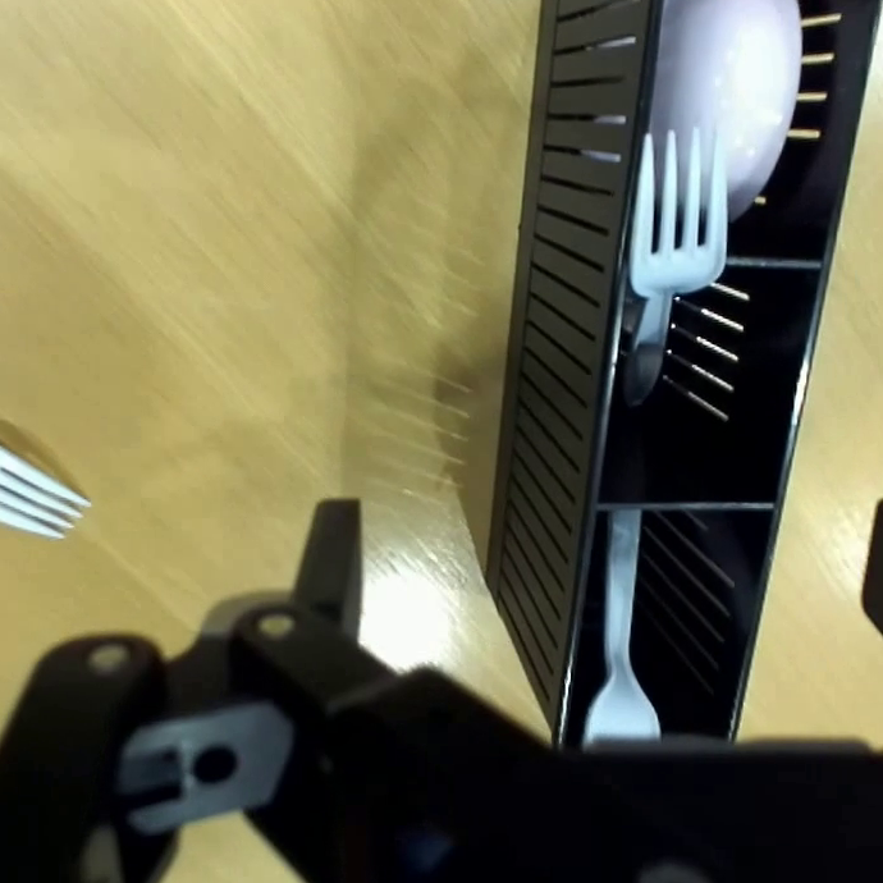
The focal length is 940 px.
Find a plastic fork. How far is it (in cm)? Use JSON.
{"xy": [675, 268], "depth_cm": 26.4}
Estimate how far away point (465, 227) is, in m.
0.34
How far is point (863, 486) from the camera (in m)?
0.41
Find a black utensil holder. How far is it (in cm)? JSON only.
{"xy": [680, 456], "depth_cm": 30.1}
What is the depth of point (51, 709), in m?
0.10
